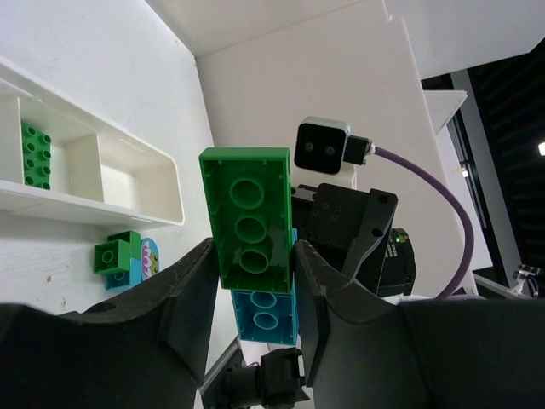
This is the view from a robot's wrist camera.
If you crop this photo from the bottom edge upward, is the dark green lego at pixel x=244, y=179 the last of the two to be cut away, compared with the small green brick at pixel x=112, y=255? yes
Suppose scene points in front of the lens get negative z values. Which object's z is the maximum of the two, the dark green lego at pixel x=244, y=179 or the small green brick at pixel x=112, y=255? the dark green lego
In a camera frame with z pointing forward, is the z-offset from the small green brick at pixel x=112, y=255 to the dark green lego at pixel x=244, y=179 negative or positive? negative
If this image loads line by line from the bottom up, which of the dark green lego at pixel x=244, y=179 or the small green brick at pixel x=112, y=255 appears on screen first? the small green brick
